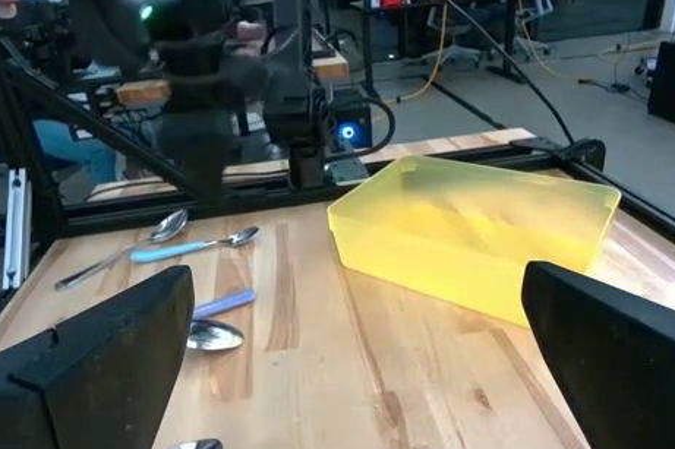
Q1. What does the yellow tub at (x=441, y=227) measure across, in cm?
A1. ~27.3 cm

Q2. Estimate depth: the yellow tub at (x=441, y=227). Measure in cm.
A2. ~58.4 cm

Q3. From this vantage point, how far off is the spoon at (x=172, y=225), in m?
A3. ~0.623 m

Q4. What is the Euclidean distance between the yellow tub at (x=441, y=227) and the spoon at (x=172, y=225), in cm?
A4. ~34.3 cm

